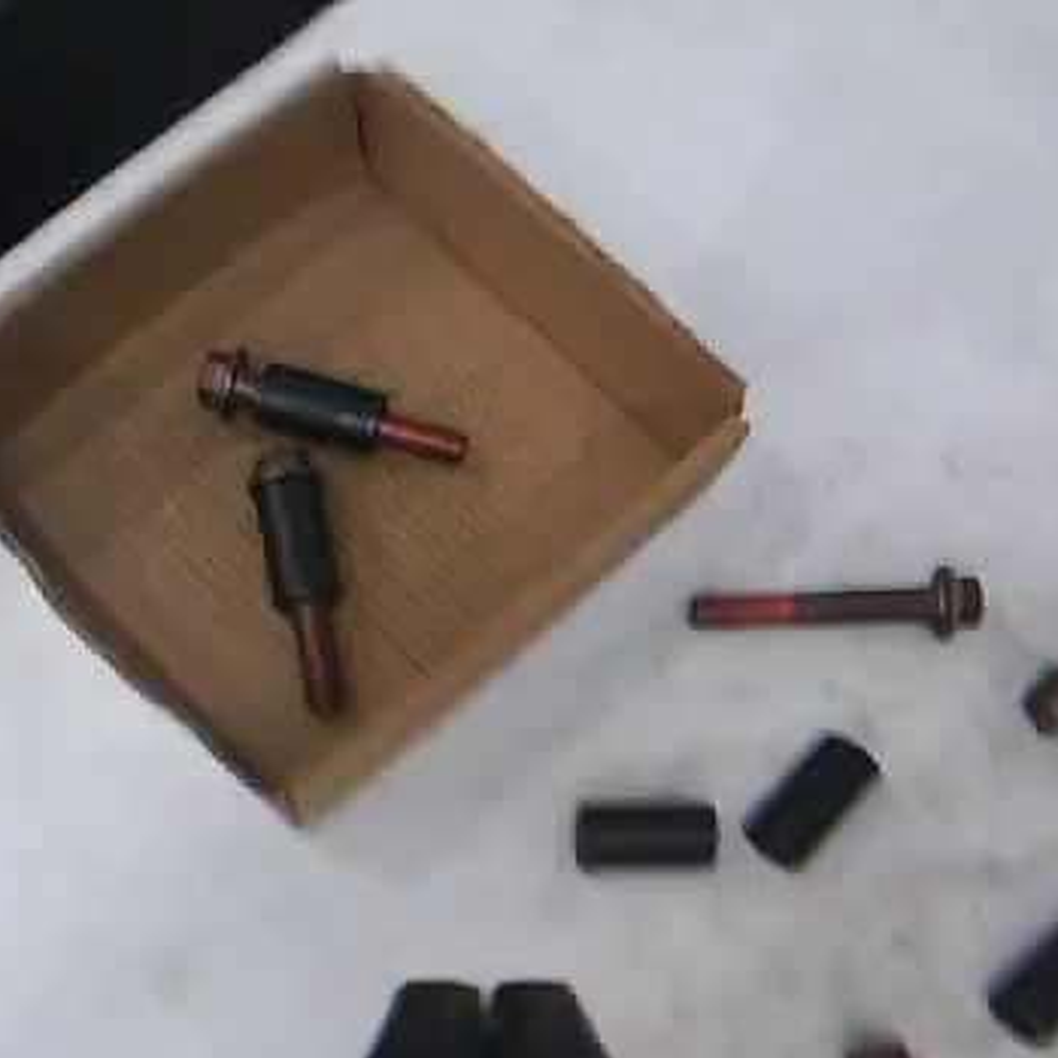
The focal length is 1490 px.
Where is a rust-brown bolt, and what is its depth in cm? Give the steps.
Position in the image: (950, 604)
Opposite edges: (689, 603), (983, 603)
Size in pixels = 983 - 689 = 294 px
Real size ≈ 7.2 cm
Depth = focal length · real size / size in pixels = 1490 · 7.2 / 294 = 36.5 cm
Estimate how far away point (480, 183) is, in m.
0.370
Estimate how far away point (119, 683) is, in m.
0.370
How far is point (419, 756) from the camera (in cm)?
36.7
